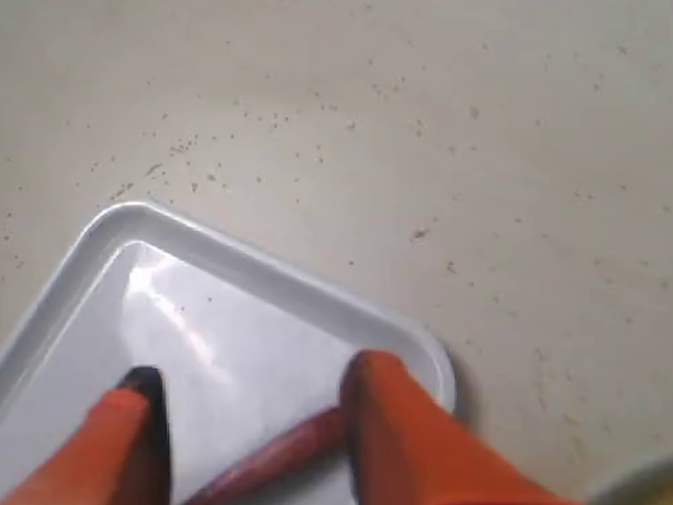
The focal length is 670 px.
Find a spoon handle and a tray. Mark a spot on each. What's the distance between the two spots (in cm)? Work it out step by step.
Spoon handle: at (270, 468), depth ≈ 24.8 cm
Tray: at (215, 329), depth ≈ 30.0 cm
Difference in the image plane ≈ 4.9 cm
Depth difference = 30.0 − 24.8 = 5.2 cm
Straight-line distance = √(difference in the image plane² + depth difference²) = √(4.9² + 5.2²) = 7.1 cm
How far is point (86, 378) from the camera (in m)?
0.314
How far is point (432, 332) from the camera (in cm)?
26.3
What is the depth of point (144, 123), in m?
0.375
